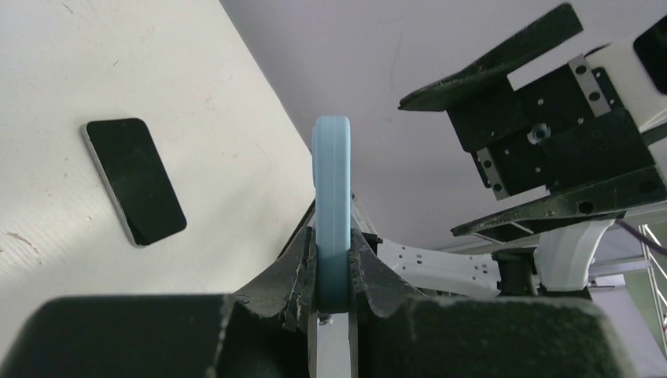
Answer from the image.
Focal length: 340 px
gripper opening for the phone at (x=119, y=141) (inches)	3
